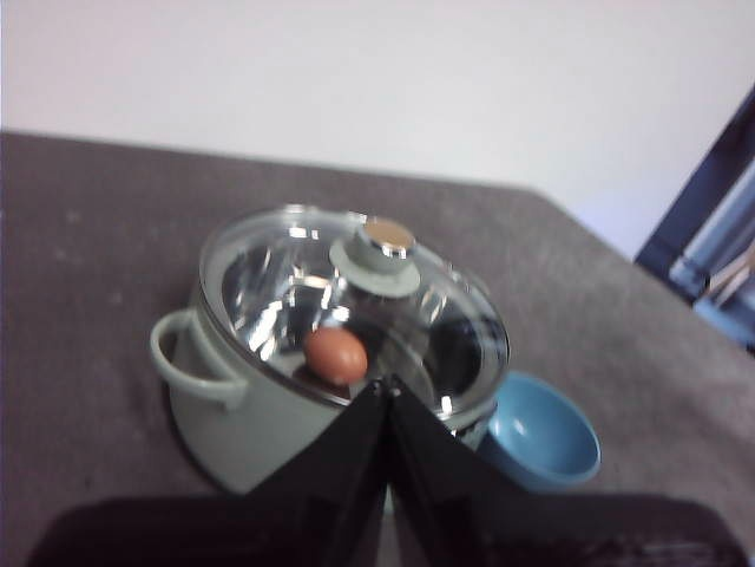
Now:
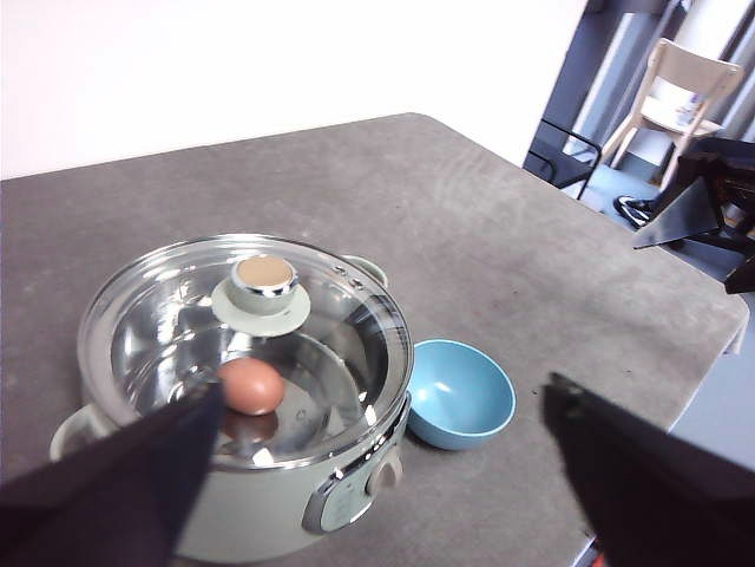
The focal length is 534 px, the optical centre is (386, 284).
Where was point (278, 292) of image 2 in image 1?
[396, 254]
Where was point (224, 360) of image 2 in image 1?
[316, 329]
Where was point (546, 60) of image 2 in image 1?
[672, 173]
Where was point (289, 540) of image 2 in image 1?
hidden
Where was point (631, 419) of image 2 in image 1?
on the gripper
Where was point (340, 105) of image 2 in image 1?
[463, 162]
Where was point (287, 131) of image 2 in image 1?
[408, 173]
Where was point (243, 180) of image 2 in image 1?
[361, 199]
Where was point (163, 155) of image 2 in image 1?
[296, 163]
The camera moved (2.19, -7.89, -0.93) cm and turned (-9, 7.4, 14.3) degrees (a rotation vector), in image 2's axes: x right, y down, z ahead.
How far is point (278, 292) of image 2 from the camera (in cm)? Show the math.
Match in image 1: (396, 254)
Lens distortion: small
Without the rotation = (396, 254) rotated by (9, -7.4, -14.3) degrees = (308, 176)
Parallax in y = 176 - 292 = -116 px
Pixels from centre = 176 - 284 = -108 px
Depth = (focal length × move down - pixels from centre × move ahead) / parallax = (534 × (-7.89) - (-108) × (-0.93)) / (-116) = (-4213.26 - 100.44) / (-116) = -4313.7 / (-116) = 37.2 cm
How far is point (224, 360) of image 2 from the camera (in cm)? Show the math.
Match in image 1: (316, 329)
Lens distortion: small
Without the rotation = (316, 329) rotated by (9, -7.4, -14.3) degrees = (248, 271)
Parallax in y = 271 - 360 = -89 px
Pixels from centre = 271 - 284 = -13 px
Depth = (focal length × move down - pixels from centre × move ahead) / parallax = (534 × (-7.89) - (-13) × (-0.93)) / (-89) = (-4213.26 - 12.09) / (-89) = -4225.35 / (-89) = 47.5 cm
